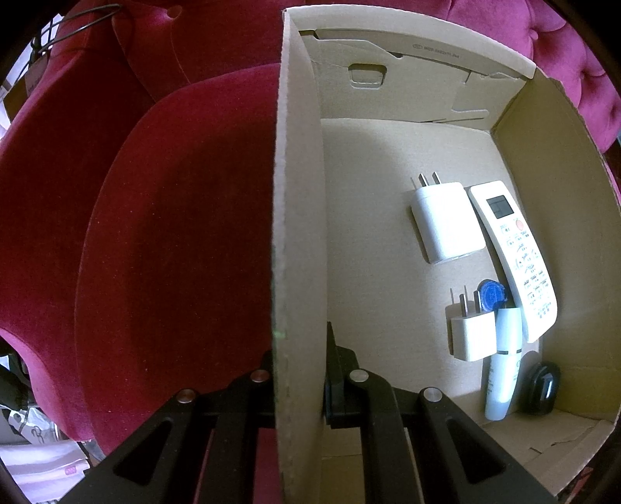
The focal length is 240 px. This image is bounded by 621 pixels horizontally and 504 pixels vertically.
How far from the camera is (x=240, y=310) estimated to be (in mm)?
158

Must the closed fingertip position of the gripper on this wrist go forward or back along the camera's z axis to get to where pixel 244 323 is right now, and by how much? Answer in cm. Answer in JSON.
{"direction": "forward", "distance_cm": 2.4}

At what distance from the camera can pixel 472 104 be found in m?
0.143

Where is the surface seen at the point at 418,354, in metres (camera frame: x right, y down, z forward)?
(0.076, 0.060, 0.142)

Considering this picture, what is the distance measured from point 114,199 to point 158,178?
0.074 m

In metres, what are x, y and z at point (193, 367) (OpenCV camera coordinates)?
(-0.084, 0.075, 0.151)

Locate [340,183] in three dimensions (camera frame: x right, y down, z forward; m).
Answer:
(0.026, -0.064, 0.174)

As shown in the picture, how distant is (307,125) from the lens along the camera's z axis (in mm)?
82

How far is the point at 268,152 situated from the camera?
0.622 ft

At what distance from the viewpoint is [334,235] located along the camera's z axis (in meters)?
0.166

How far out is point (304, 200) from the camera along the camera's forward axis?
0.070 meters

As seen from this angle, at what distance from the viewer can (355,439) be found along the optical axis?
0.434 ft

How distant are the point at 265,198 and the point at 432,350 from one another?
0.545ft

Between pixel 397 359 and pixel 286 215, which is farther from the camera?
pixel 397 359

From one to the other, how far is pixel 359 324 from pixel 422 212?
0.086 metres

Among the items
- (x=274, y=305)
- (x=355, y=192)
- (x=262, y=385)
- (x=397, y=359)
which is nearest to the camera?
(x=274, y=305)

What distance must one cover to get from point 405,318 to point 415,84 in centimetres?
18.8

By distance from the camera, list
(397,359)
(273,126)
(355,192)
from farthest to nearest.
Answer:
1. (273,126)
2. (355,192)
3. (397,359)

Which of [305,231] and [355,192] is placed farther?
[355,192]

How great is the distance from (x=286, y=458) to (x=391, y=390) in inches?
1.69

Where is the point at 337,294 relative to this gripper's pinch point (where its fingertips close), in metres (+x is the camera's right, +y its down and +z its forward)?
(0.020, -0.016, 0.027)

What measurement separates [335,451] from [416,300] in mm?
122

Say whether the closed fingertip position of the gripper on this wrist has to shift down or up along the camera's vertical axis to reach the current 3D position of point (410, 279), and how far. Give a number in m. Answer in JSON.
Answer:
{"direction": "up", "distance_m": 0.026}

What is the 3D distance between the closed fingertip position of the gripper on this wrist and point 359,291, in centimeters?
4.7

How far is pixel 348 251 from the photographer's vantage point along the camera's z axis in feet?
0.532

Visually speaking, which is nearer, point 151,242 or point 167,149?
point 151,242

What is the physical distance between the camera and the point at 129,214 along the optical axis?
19.4 centimetres
